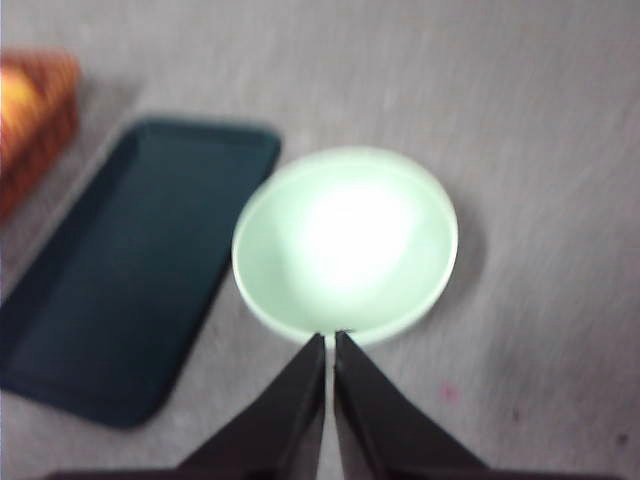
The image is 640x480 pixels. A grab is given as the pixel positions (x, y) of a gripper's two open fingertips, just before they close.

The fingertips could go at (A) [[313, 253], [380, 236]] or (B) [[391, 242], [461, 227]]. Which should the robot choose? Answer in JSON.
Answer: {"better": "B", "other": "misses"}

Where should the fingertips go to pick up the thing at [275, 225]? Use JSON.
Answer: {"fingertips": [[386, 247], [477, 243]]}

